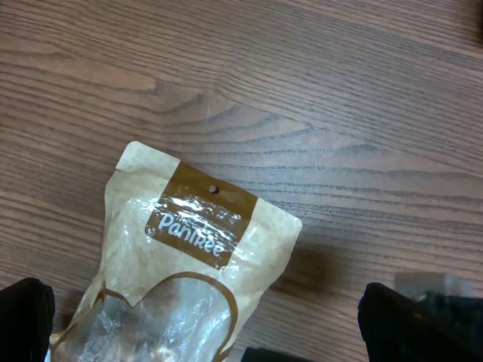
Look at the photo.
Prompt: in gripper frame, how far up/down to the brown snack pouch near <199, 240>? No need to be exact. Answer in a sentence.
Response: The up/down move of the end effector in its own frame that lines it up with the brown snack pouch near <199, 240> is 0.08 m down.

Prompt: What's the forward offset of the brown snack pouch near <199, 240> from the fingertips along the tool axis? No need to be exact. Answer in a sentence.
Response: To be level with the brown snack pouch near <199, 240>, the gripper must still advance 0.13 m.

